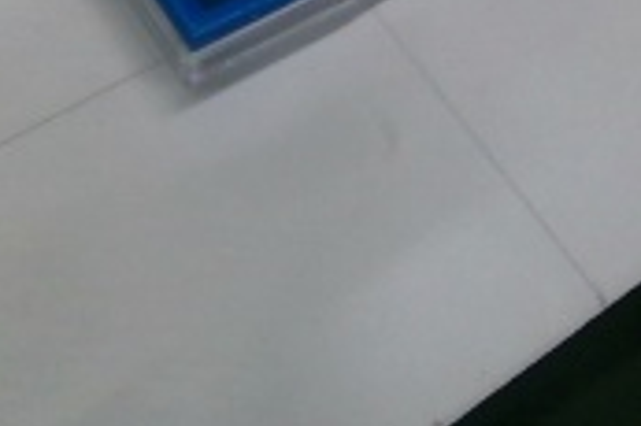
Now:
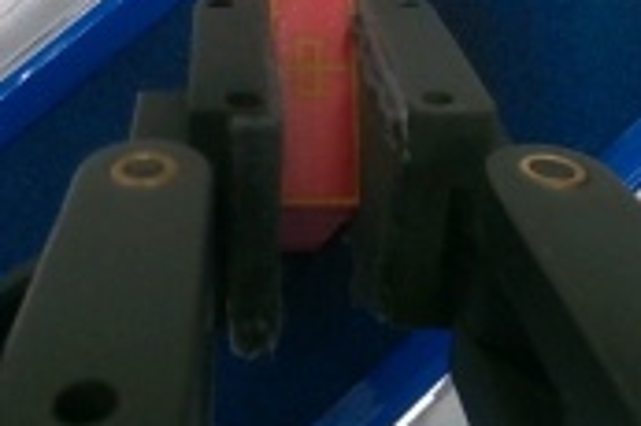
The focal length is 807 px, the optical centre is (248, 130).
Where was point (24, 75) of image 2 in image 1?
out of view
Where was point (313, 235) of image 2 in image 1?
out of view
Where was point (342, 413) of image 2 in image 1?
out of view
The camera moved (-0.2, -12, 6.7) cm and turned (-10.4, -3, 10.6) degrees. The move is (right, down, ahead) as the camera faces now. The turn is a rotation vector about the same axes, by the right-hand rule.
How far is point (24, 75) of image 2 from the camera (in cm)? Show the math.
Same point in image 1: out of view, so can't triangulate
Estimated depth ≈ 13.4 cm
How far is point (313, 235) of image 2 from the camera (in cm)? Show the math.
Same point in image 1: out of view, so can't triangulate
Estimated depth ≈ 11.4 cm
